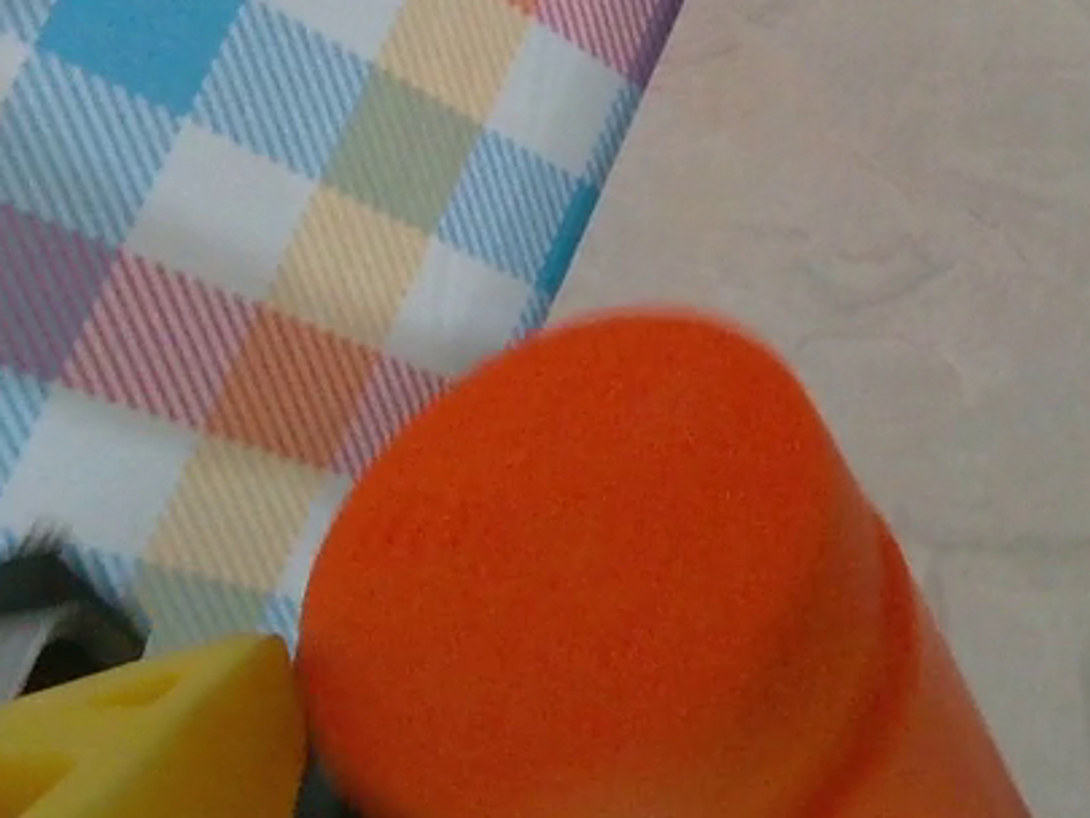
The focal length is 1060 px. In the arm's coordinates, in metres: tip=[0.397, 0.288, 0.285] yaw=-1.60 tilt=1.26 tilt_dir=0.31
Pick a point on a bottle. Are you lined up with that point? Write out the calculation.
Bottle: at (628, 668)
Going straight down, the gripper lands at: (701, 687)
Error right in the picture ≈ 0.009 m (as if seen from straight overhead; perspective puts the point's pixel left of the landing spot)
Error up in the picture ≈ -0.004 m
Picture right, in the arm's axes = (cos(yaw), sin(yaw)) = (cos(-1.60), sin(-1.60)) = (-0.029, -1.000)
Picture up, in the arm's axes = (-sin(yaw), cos(yaw)) = (1.000, -0.029)
Move = error right · picture right + error up · picture up = 0.009 · (-0.029, -1.000) + (-0.004) · (1.000, -0.029) = (-0.004, -0.009) m
Target = tip + move = (0.397, 0.288) + (-0.004, -0.009) = (0.393, 0.279) m
Distance to move = √((-0.004)² + (-0.009)²) = 0.010 m
Lined up (within 0.02 m)? 0.010 < 0.02, so yes
